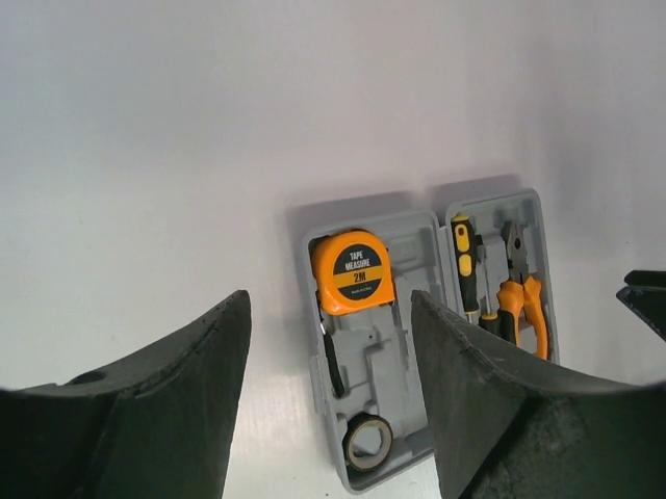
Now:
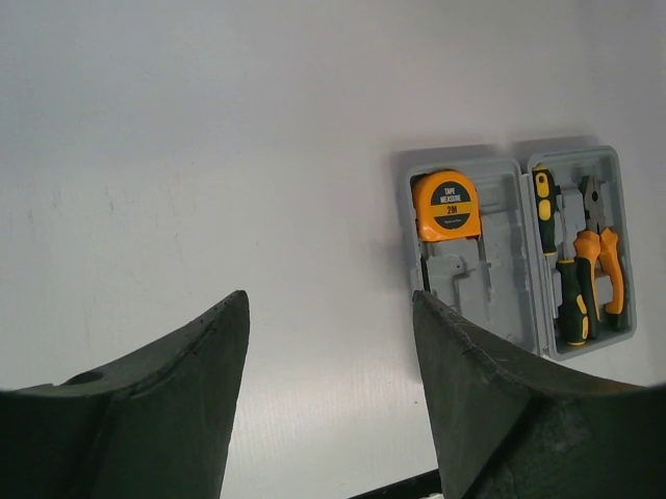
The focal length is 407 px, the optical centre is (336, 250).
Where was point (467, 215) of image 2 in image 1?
[378, 281]
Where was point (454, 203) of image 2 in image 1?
[362, 269]
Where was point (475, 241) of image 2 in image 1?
[388, 308]
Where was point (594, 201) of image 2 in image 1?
[517, 248]
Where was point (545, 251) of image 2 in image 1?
[467, 309]
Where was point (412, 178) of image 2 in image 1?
[311, 242]
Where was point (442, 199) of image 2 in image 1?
[348, 265]
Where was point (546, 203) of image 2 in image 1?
[467, 258]
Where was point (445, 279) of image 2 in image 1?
[356, 352]
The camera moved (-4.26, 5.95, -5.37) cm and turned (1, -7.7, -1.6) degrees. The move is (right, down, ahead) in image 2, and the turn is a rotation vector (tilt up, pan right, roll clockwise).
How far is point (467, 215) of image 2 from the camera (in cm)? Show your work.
In image 1: (378, 281)
Lens distortion: small
Corrected for the turn = (378, 281) rotated by (-1, 7.7, 1.6) degrees = (433, 291)
Disparity in y = 291 − 215 = 76 px
Pixels from centre = 291 − 250 = 41 px
Depth = (focal length × move down − pixels from centre × move ahead) / disparity = (407 × 5.95 − 41 × (-5.37)) / 76 = (2421.65 − (-220.17)) / 76 = 2641.82 / 76 = 34.8 cm
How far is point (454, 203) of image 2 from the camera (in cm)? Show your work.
In image 1: (362, 269)
Lens distortion: small
Corrected for the turn = (362, 269) rotated by (-1, 7.7, 1.6) degrees = (417, 278)
Disparity in y = 278 − 203 = 75 px
Pixels from centre = 278 − 250 = 28 px
Depth = (focal length × move down − pixels from centre × move ahead) / disparity = (407 × 5.95 − 28 × (-5.37)) / 75 = (2421.65 − (-150.36)) / 75 = 2572.01 / 75 = 34.3 cm
